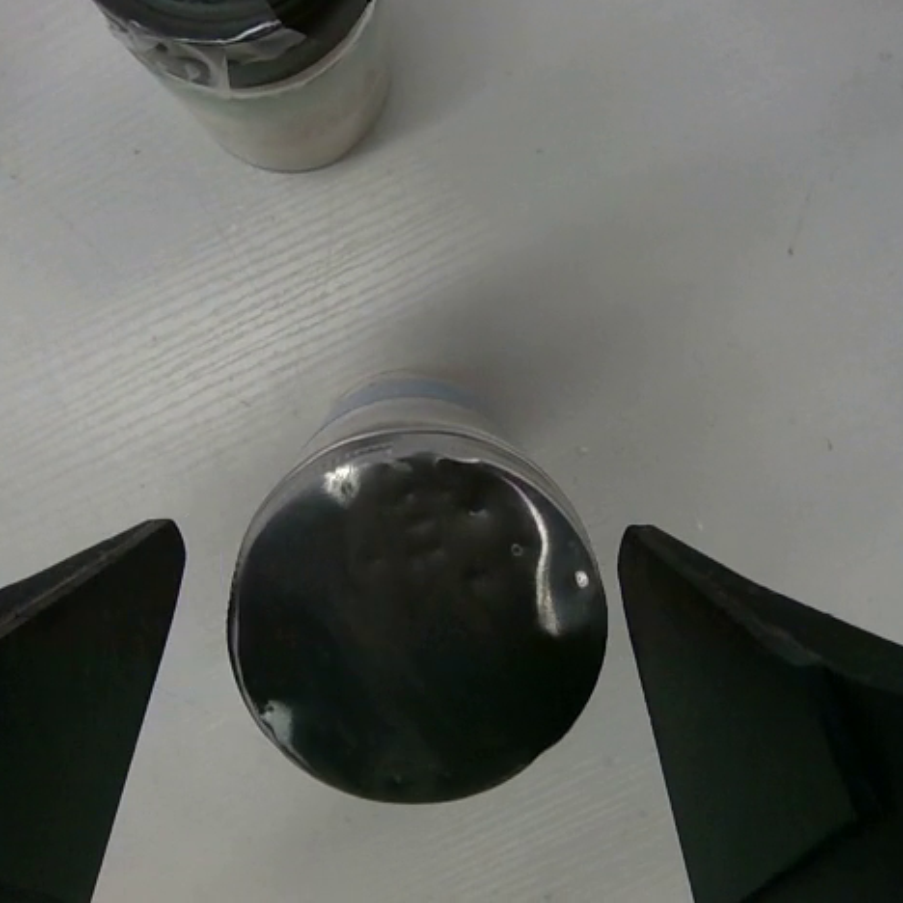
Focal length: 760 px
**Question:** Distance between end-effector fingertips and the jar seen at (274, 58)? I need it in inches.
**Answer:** About 3.8 inches.

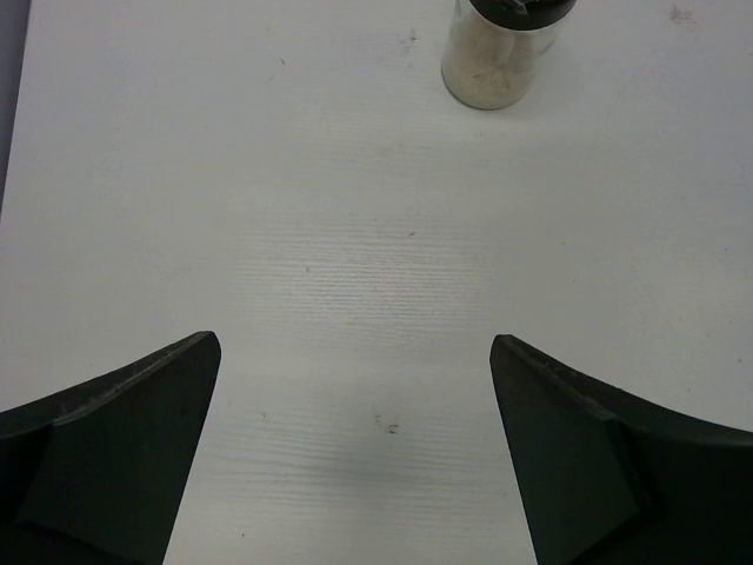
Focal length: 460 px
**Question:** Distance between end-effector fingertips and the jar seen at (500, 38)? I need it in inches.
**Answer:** About 7.7 inches.

